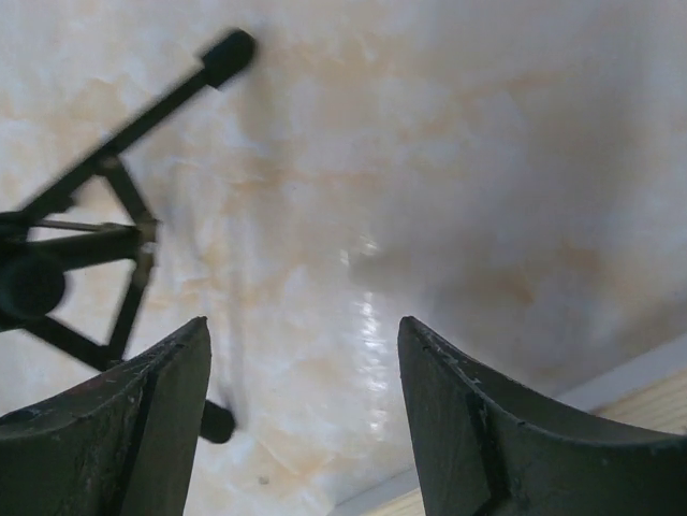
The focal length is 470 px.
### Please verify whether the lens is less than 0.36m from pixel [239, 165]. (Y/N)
Y.

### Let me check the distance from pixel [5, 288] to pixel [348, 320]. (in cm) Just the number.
11.6

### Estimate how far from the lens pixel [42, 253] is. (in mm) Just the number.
149

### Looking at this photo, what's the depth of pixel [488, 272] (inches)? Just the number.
5.7

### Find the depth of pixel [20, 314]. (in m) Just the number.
0.144

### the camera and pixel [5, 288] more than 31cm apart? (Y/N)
N.

